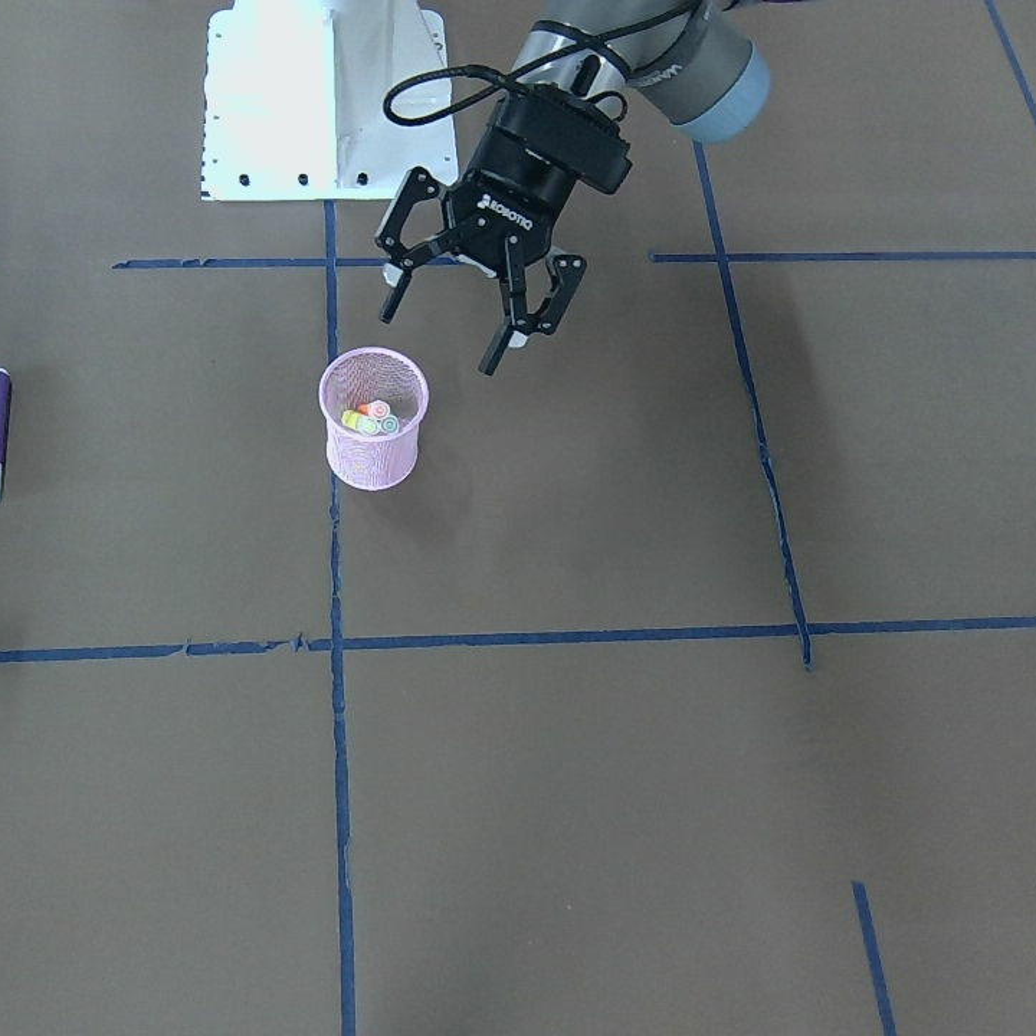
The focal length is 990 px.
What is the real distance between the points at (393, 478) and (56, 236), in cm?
43.1
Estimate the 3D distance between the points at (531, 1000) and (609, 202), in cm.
77.2
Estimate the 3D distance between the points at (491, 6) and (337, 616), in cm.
75.5
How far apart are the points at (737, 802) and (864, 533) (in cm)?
27.8
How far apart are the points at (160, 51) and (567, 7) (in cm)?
61.9
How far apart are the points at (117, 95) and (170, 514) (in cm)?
50.5
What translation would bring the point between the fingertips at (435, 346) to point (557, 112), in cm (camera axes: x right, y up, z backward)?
7.0, 11.9, 12.0
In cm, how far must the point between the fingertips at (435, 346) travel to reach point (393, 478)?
19.6
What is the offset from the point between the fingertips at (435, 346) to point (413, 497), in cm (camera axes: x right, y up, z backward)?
-1.4, -10.4, -17.5
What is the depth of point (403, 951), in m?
0.740
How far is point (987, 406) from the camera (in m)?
0.964
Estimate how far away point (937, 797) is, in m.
0.804
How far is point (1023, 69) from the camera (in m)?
1.146
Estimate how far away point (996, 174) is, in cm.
107.9
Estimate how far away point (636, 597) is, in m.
0.864
